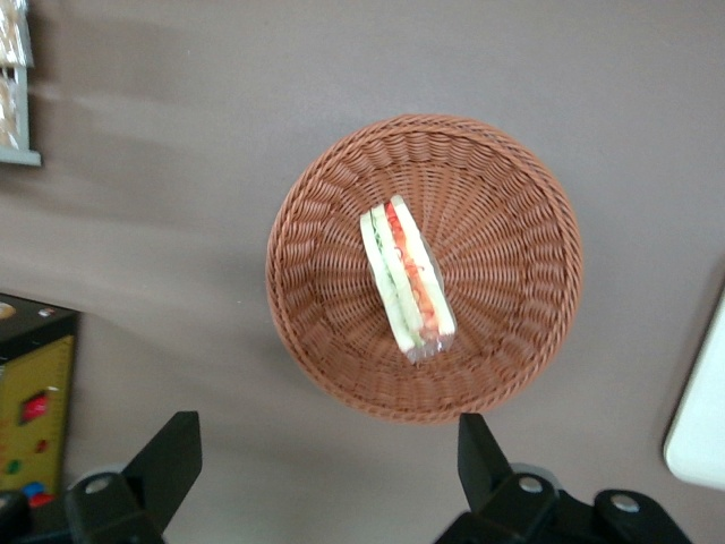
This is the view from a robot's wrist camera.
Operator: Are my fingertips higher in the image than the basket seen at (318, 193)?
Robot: no
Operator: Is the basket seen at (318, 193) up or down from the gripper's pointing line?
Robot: up
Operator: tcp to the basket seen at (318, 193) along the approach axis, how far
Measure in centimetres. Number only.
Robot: 26.7
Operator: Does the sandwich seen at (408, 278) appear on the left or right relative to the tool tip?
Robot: right
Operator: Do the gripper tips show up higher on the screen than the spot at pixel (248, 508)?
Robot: yes
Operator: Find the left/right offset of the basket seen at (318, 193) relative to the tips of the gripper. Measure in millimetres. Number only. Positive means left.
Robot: +30
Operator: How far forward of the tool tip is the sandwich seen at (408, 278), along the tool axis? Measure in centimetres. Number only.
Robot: 21.1
